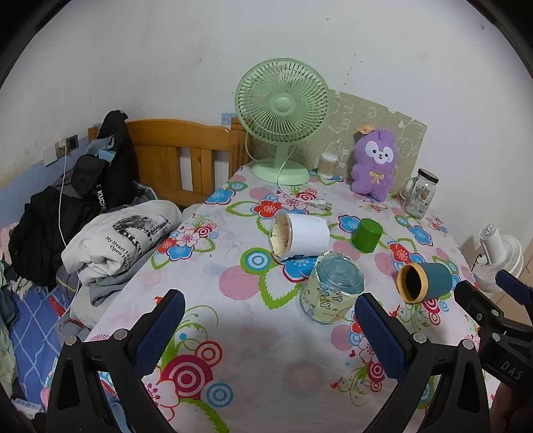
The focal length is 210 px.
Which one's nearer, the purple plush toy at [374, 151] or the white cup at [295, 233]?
white cup
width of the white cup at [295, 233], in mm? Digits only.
60
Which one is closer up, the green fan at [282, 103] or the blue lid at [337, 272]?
blue lid
